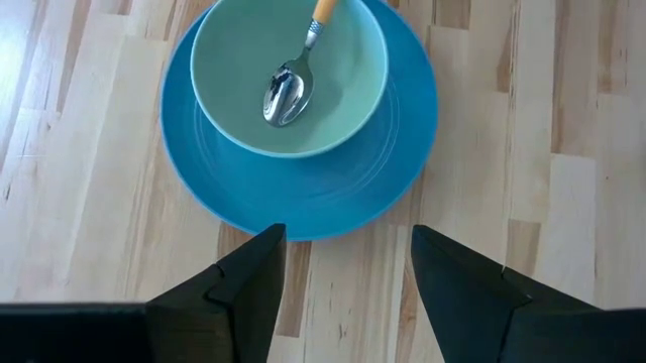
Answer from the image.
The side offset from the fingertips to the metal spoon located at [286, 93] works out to 44 mm to the left.
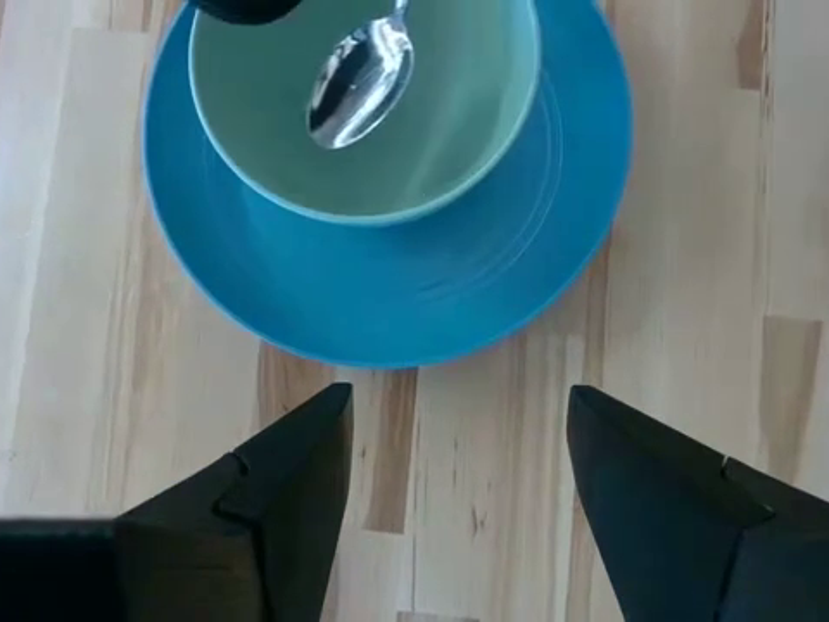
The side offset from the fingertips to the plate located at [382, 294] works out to 31 mm to the left.
